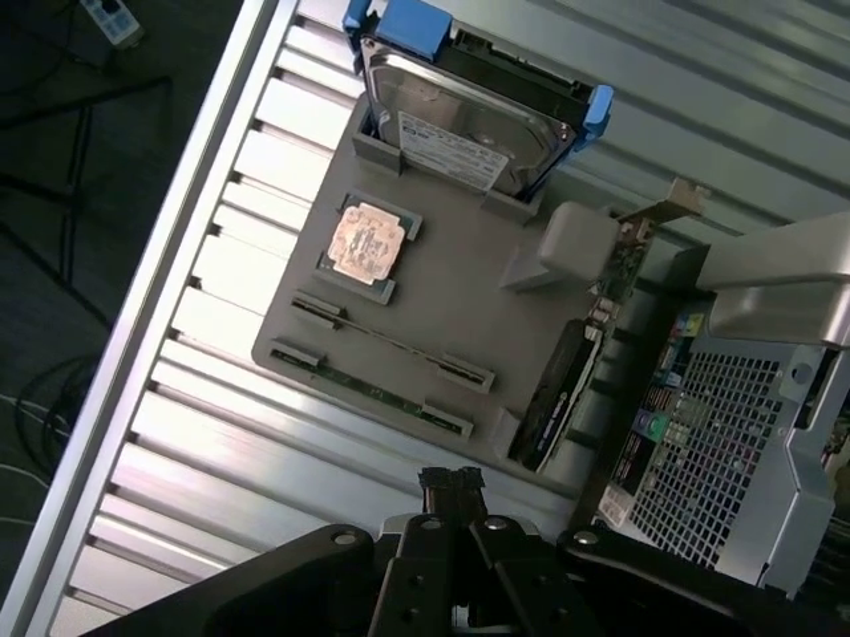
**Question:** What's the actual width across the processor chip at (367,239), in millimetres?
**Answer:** 43 mm

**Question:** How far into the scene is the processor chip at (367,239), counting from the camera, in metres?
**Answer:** 0.349 m

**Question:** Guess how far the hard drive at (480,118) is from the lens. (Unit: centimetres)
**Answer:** 23.8 cm

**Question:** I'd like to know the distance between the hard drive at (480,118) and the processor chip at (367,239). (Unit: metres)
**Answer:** 0.133 m

